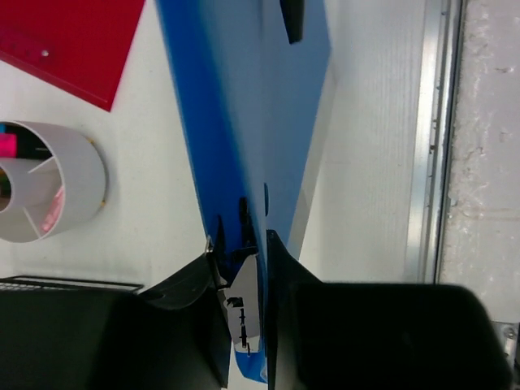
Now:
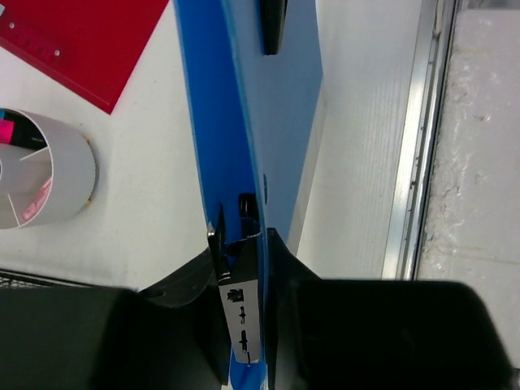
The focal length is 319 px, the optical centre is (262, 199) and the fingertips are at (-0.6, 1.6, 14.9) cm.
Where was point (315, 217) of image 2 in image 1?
[327, 195]
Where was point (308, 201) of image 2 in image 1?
[316, 182]
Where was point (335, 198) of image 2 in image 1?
[351, 173]
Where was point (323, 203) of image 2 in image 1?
[339, 179]
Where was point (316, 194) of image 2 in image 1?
[326, 172]
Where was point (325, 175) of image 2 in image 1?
[336, 151]
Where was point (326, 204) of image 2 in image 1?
[341, 180]
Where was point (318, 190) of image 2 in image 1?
[329, 167]
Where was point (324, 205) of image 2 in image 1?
[340, 181]
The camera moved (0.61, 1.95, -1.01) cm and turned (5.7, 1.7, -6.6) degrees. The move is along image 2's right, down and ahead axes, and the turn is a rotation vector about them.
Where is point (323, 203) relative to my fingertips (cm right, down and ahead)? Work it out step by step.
Same point in image 1: (339, 179)
Lens distortion: small
Without the rotation = (339, 179) rotated by (-5.7, -1.7, 6.6) degrees = (329, 219)
Disparity in y = 219 - 203 = 16 px
Pixels from centre = 219 - 199 = 20 px
Depth = (focal length × move down - pixels from centre × move ahead) / disparity = (319 × 1.95 - 20 × (-1.01)) / 16 = (622.05 - (-20.2)) / 16 = 642.25 / 16 = 40.1 cm
Right of the camera ≈ 7.8 cm
Down from the camera ≈ 0.6 cm
From the fingertips = (right, down, depth) - fingertips = (7.8, 0.6, 40.1) - (-0.6, 1.6, 14.9) = (8.4, -1.0, 25.2) cm
Would closing now pinch that exact spot? no
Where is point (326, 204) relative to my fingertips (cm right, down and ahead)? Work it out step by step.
Same point in image 1: (341, 180)
Lens distortion: small
Without the rotation = (341, 180) rotated by (-5.7, -1.7, 6.6) degrees = (331, 220)
Disparity in y = 220 - 204 = 16 px
Pixels from centre = 220 - 199 = 21 px
Depth = (focal length × move down - pixels from centre × move ahead) / disparity = (319 × 1.95 - 21 × (-1.01)) / 16 = (622.05 - (-21.21)) / 16 = 643.26 / 16 = 40.2 cm
Right of the camera = (x - centre x) × depth / focal length = (326 - 262) × 40.2 / 319 = 8.1 cm
Down from the camera = (y - centre y) × depth / focal length = (204 - 199) × 40.2 / 319 = 0.6 cm
From the fingertips = (right, down, depth) - fingertips = (8.1, 0.6, 40.2) - (-0.6, 1.6, 14.9) = (8.7, -1.0, 25.3) cm
Would closing now pinch that exact spot? no
